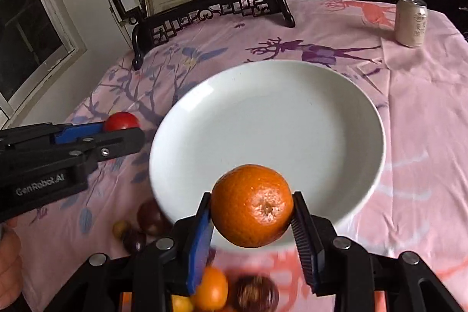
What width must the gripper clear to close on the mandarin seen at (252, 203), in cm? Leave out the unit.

4

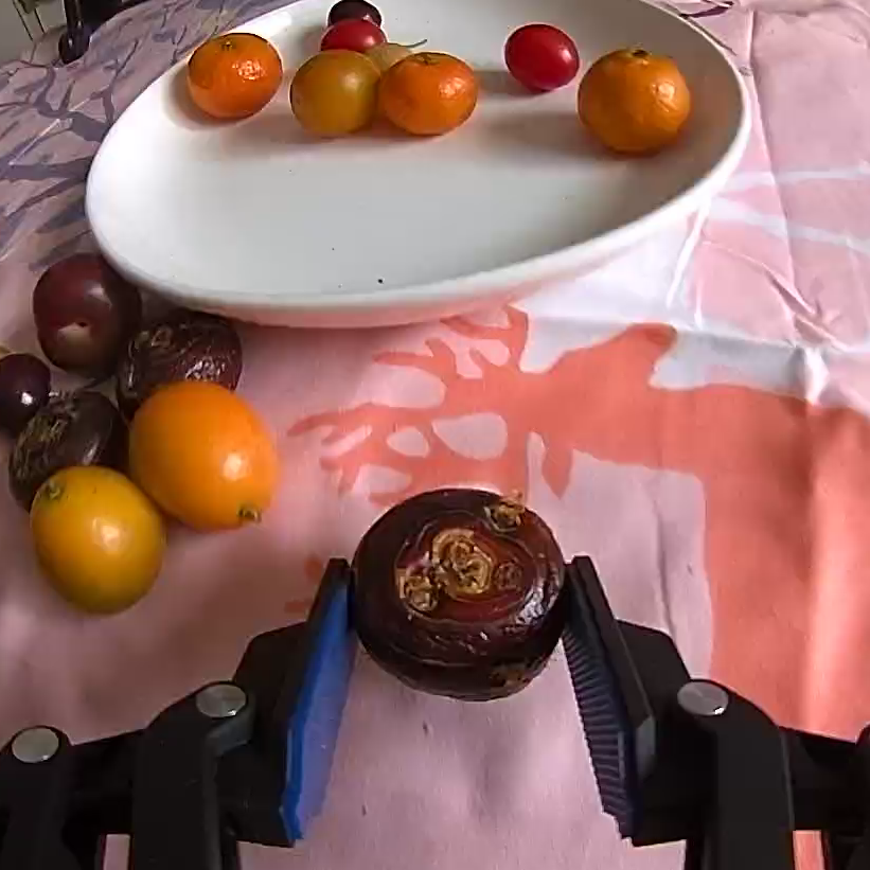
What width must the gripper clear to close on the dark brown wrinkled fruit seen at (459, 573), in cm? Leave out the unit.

4

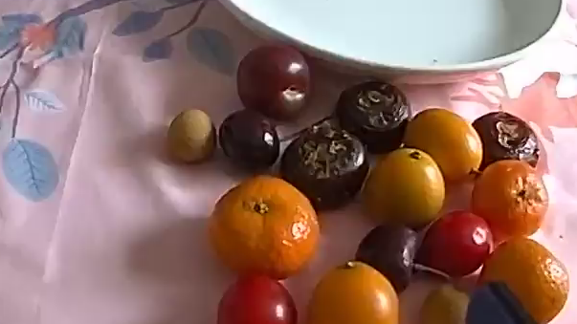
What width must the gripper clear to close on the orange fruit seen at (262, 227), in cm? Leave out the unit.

4

